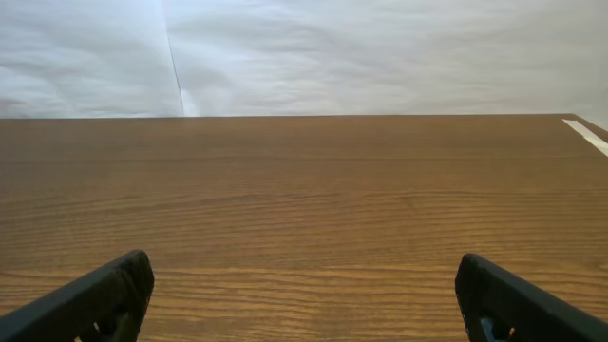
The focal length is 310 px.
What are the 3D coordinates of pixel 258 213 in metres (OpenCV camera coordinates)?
(-0.056, 0.048, 0.382)

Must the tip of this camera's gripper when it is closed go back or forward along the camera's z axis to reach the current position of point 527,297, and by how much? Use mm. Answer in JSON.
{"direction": "back", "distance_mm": 28}

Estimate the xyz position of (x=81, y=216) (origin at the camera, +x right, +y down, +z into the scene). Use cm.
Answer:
(-27.4, 5.1, 37.7)

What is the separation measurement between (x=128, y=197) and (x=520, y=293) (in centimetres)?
44.1

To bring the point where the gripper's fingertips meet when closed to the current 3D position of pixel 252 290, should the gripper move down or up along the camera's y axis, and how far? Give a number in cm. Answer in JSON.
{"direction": "down", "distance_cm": 8.0}

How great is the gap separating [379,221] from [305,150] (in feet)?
0.630

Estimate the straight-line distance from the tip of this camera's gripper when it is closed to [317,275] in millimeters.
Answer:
219

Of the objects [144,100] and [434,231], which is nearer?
[434,231]

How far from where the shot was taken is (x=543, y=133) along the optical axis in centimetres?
56.2

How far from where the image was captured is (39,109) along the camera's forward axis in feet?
2.031

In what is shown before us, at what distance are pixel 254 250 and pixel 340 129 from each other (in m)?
0.317

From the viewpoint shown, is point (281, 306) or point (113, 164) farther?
point (113, 164)

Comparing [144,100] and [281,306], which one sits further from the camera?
[144,100]

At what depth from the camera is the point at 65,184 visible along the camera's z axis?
17.00 inches

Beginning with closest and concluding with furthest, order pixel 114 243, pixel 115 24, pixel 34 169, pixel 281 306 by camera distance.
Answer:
1. pixel 281 306
2. pixel 114 243
3. pixel 34 169
4. pixel 115 24

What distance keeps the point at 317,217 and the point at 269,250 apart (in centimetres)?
7.6

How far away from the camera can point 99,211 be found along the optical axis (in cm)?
38.6

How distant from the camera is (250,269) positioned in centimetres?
31.1

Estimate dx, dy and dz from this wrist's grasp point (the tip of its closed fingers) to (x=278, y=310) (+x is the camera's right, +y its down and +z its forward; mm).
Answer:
(-23, 91, 175)

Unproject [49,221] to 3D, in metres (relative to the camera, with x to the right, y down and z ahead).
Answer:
(-0.306, 0.057, 0.369)

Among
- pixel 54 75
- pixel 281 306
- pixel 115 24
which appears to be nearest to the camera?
pixel 281 306

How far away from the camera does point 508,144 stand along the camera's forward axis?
52.8 centimetres

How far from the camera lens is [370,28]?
54.4 centimetres

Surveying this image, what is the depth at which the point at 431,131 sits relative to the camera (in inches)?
22.45

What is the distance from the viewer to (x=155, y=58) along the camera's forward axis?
56.7cm

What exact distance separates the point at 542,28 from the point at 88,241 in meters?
0.772

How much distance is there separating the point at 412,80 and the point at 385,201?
310mm
